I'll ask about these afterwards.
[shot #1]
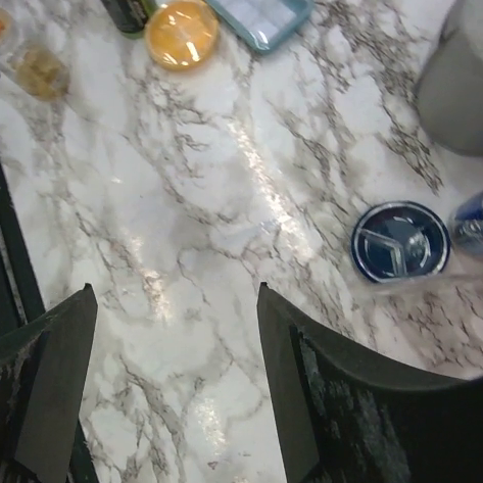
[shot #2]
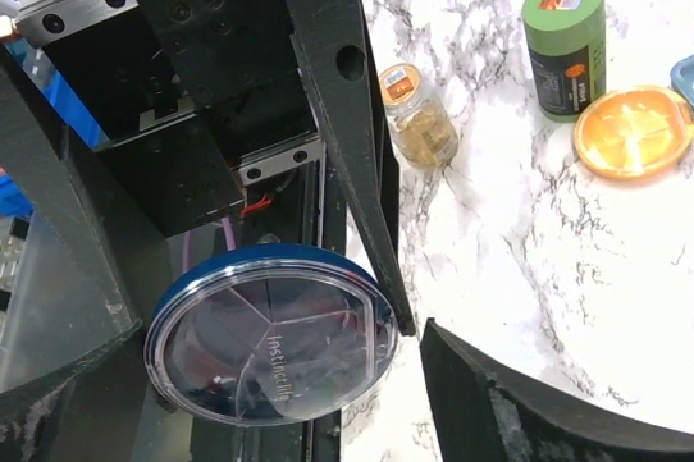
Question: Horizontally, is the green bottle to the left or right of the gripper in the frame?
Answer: Right

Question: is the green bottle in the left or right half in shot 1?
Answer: Left

